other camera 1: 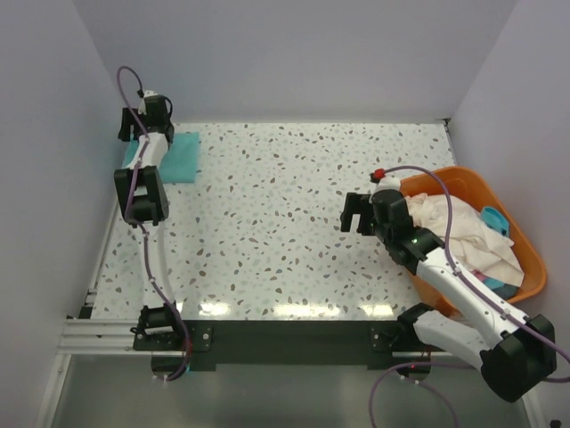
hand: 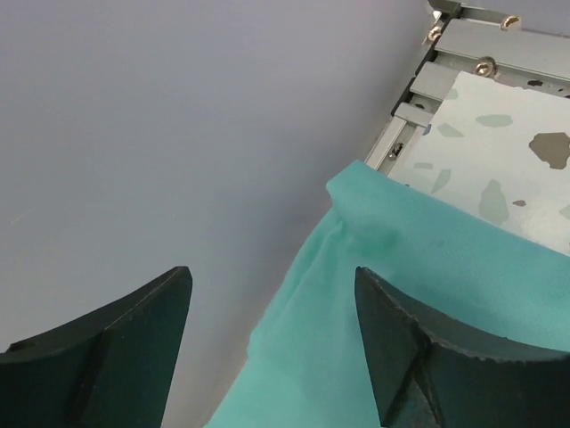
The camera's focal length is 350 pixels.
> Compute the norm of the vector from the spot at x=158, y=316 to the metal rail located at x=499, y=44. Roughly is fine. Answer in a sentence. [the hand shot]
Measured in 3D, the distance from the spot at x=158, y=316 to the metal rail located at x=499, y=44 is 210 mm.
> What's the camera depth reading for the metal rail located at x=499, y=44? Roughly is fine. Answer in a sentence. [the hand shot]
The picture puts the metal rail located at x=499, y=44 at a depth of 183 mm.
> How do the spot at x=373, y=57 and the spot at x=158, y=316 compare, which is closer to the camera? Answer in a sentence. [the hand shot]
Of the spot at x=373, y=57 and the spot at x=158, y=316, nearest the camera position is the spot at x=158, y=316.
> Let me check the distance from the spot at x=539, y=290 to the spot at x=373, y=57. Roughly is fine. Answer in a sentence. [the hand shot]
Going straight from the spot at x=539, y=290 to the spot at x=373, y=57 covers 149 mm.
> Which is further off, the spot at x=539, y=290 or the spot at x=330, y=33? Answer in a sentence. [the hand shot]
From the camera's viewpoint, the farther of the spot at x=539, y=290 and the spot at x=330, y=33 is the spot at x=330, y=33.
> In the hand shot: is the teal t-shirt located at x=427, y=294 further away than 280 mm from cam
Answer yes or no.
No.
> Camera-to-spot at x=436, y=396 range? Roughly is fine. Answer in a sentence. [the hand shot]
Measured from the camera, the spot at x=436, y=396 is 69 mm away.
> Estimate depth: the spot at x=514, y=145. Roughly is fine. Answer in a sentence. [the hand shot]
Measured from the camera, the spot at x=514, y=145 is 167 mm away.
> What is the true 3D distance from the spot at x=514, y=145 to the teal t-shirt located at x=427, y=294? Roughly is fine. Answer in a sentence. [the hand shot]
A string stretched from the spot at x=514, y=145 to the teal t-shirt located at x=427, y=294 would measure 84 mm.
